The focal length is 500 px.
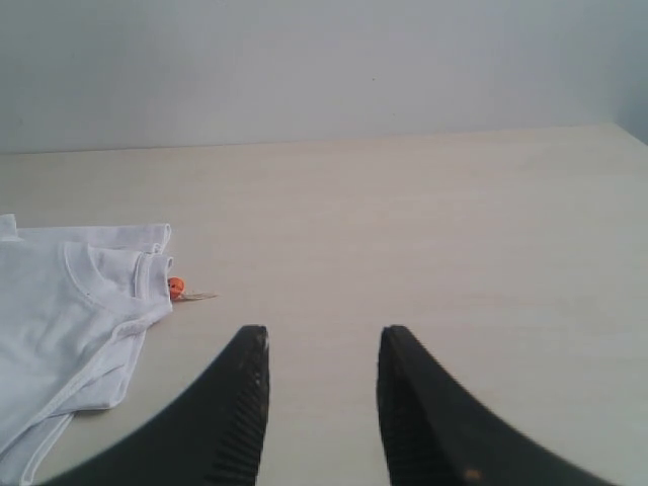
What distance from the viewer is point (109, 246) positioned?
466mm

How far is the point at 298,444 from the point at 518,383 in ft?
0.49

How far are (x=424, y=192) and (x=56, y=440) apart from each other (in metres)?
0.40

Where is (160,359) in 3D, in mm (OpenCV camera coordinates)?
(-116, 98, 360)

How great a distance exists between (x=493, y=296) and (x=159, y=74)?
18.56 inches

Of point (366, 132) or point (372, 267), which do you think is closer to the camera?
point (372, 267)

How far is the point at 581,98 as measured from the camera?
65.7 cm

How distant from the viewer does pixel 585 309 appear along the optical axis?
389 mm

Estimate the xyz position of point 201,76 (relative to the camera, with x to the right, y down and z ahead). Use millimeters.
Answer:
(-150, -183, 625)

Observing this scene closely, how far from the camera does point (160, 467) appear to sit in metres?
0.06

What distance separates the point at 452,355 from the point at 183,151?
1.501 feet

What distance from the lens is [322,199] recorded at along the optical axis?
1.788 ft

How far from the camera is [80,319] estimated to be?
370 mm

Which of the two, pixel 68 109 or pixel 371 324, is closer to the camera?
pixel 371 324

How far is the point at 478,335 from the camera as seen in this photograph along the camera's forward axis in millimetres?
369

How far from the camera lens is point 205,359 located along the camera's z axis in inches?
14.11

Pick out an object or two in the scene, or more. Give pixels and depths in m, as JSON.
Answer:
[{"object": "collar", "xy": [106, 267], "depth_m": 0.410}]

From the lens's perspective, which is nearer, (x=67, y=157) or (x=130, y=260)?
(x=130, y=260)
